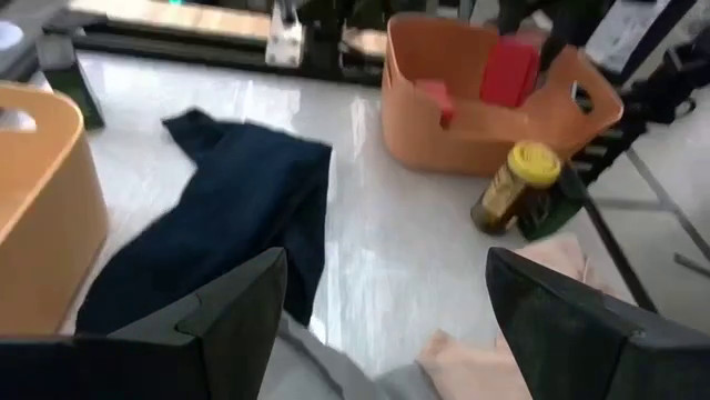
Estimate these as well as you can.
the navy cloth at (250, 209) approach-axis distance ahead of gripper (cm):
22
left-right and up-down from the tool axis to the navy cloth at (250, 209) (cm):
11 to the left, 7 down
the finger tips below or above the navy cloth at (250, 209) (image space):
below
